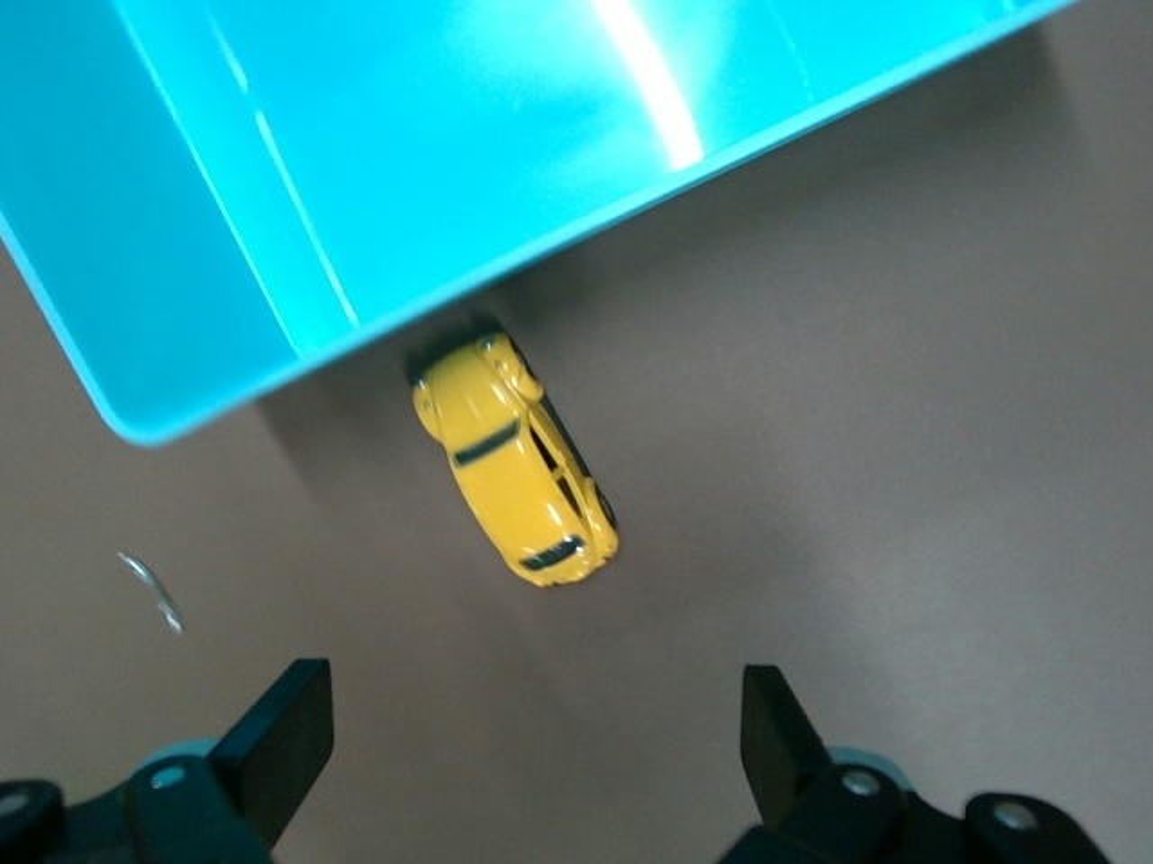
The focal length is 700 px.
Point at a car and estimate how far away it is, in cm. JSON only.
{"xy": [516, 474], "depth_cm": 26.5}
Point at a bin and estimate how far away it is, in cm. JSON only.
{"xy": [361, 179], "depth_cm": 27.7}
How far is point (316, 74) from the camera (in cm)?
27.1
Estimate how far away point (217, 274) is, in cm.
26.4
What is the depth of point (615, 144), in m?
0.265
